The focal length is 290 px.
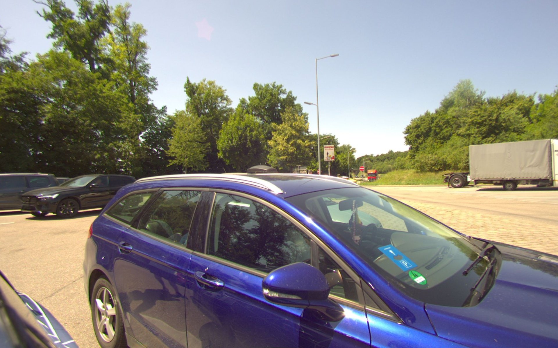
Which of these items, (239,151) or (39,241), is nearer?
(39,241)

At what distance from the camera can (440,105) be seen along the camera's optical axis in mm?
48828

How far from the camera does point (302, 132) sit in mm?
24370

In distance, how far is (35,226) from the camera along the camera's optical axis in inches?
364

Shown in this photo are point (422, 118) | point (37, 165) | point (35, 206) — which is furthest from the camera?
point (422, 118)

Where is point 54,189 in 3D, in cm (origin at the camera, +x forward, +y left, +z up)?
(1094, 832, -61)

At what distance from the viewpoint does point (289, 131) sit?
23479 millimetres

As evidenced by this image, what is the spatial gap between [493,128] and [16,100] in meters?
47.5

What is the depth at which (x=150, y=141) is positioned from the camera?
125 ft

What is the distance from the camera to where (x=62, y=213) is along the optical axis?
10.6m

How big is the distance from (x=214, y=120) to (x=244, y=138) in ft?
59.4

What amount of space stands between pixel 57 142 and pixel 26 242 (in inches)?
869

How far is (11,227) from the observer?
892 centimetres

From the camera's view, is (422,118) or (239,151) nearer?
(239,151)

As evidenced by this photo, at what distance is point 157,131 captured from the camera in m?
38.2

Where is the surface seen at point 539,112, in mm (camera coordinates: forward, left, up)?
(36195, -33073, 7356)

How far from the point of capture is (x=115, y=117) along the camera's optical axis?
29.0 metres

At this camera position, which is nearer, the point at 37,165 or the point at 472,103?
the point at 37,165

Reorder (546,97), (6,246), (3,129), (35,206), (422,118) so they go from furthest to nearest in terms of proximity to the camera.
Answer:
(422,118) → (546,97) → (3,129) → (35,206) → (6,246)

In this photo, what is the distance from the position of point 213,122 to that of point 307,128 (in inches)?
1011

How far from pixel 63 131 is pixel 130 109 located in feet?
24.7

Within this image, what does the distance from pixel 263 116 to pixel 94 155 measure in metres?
50.9

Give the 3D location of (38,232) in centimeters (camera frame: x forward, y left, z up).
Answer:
(817, 667, -162)
